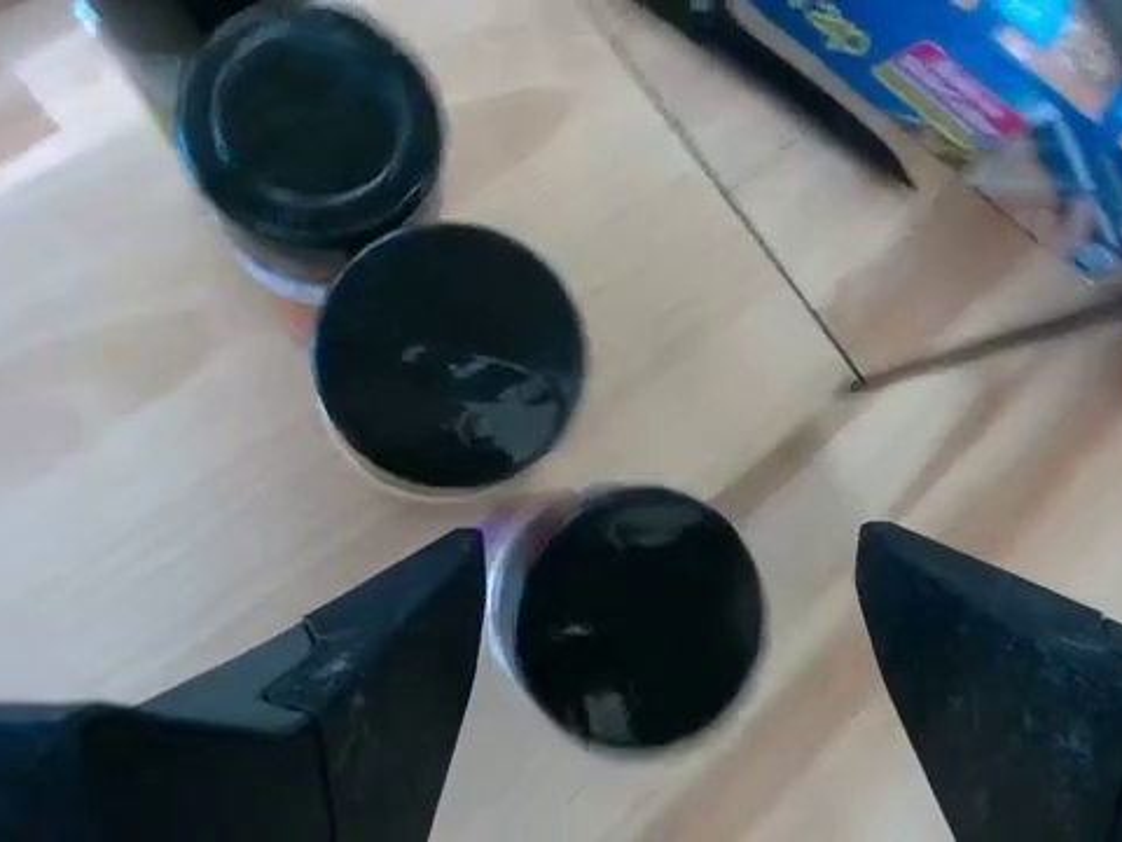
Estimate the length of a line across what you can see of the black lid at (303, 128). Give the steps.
Real span ≈ 4.3 cm
Edges: (178, 128), (440, 128)
Span in pixels = 440 - 178 = 262 px
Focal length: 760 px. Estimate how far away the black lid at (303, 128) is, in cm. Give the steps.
Distance = focal length × real span / span in pixels = 760 × 4.3 / 262 = 12.5 cm
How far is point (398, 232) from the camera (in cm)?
12.2
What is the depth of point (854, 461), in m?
0.313
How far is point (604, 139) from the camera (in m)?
0.255
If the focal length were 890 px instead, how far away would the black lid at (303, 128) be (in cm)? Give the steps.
Distance = focal length × real span / span in pixels = 890 × 4.3 / 262 = 14.6 cm
